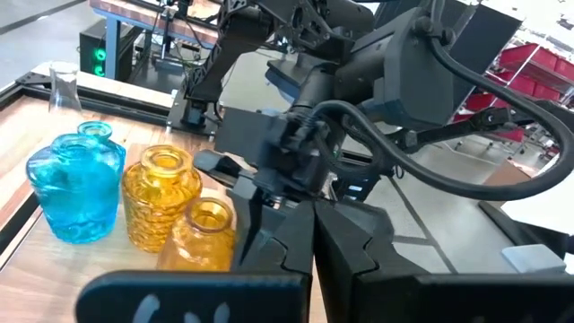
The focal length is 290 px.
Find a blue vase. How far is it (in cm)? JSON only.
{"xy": [74, 169], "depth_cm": 24.5}
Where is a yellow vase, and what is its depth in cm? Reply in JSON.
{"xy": [160, 179], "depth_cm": 26.7}
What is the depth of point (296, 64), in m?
2.678
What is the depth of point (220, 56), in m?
0.556
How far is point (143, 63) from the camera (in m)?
2.669
